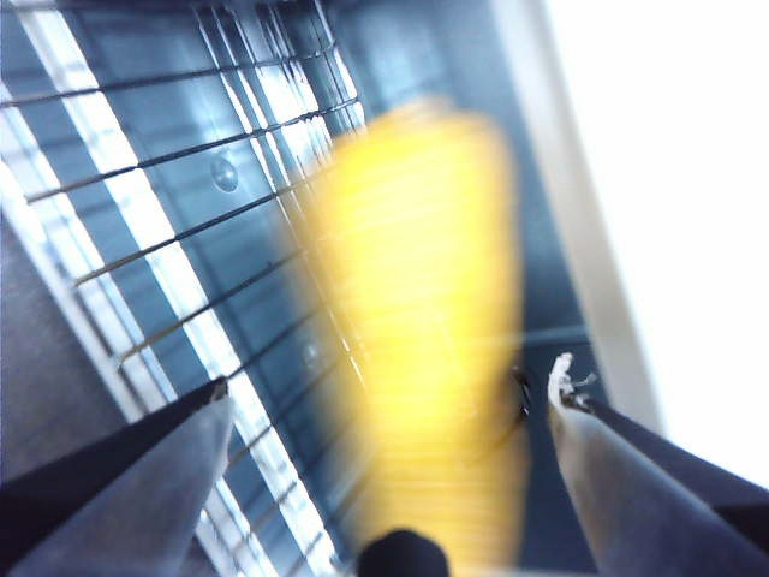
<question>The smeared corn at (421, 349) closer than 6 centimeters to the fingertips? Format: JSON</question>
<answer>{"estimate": false}</answer>
